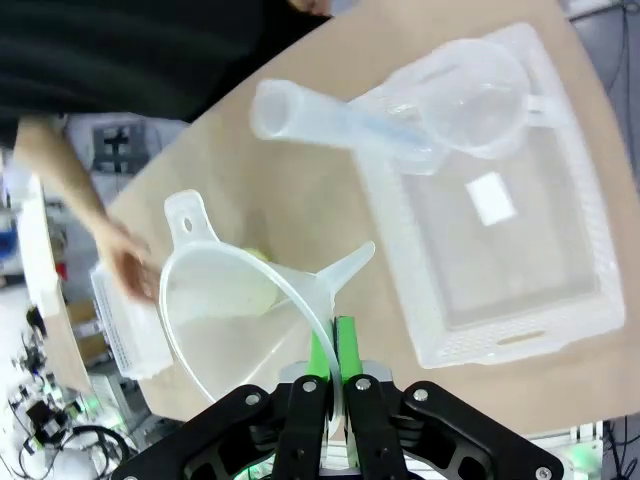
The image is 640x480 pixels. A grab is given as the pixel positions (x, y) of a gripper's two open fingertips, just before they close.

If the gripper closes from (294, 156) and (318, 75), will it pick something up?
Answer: Yes

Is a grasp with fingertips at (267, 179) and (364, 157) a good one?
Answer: No

